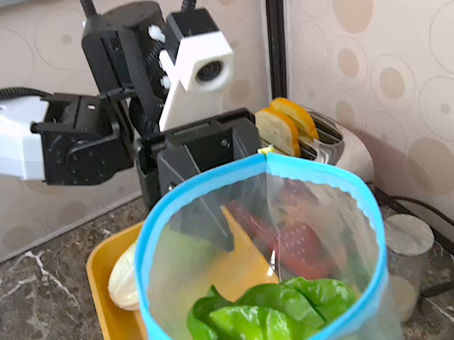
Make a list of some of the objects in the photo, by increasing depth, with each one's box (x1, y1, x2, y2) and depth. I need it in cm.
1. white oval vegetable: [109, 243, 139, 311]; 63.8 cm
2. yellow bread slice: [269, 98, 319, 141]; 66.5 cm

